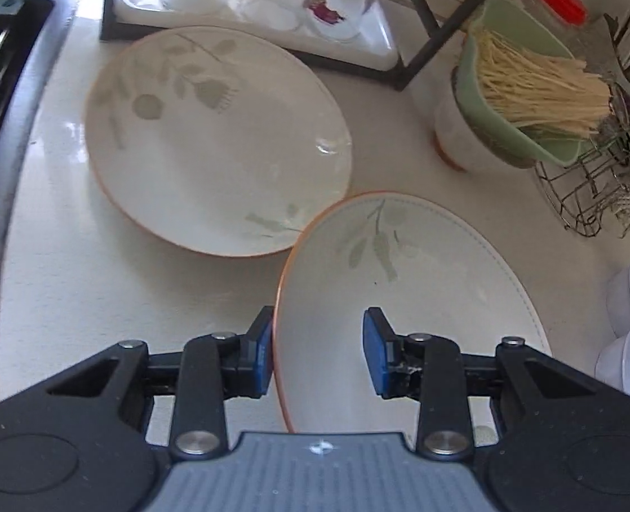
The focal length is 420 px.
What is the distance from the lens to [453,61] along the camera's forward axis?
0.486 m

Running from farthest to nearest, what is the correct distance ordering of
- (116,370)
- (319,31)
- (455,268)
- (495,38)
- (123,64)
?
(319,31)
(495,38)
(123,64)
(455,268)
(116,370)

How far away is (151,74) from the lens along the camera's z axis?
273mm

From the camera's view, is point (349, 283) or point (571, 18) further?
point (571, 18)

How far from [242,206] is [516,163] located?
0.779ft

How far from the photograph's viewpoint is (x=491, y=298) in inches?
8.83

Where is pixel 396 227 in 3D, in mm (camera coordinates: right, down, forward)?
(42, -15, 214)

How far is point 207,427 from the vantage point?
0.066 m

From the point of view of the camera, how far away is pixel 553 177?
0.491 metres

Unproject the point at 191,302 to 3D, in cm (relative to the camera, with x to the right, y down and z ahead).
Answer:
(-7.6, 2.9, 25.3)

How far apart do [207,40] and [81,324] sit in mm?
227

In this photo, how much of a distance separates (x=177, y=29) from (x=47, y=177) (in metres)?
0.146

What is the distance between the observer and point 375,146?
366 mm

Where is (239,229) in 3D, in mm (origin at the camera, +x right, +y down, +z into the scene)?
(-50, -17, 278)

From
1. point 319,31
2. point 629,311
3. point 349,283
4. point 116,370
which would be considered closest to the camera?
point 116,370

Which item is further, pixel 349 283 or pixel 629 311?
pixel 629 311

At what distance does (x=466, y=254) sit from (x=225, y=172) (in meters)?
0.173

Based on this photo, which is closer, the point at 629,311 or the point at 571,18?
the point at 571,18

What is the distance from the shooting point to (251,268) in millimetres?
277

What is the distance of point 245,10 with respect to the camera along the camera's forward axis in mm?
346

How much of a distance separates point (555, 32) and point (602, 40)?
16.1 centimetres

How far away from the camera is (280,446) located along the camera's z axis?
61 millimetres

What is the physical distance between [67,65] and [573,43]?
21.67 inches
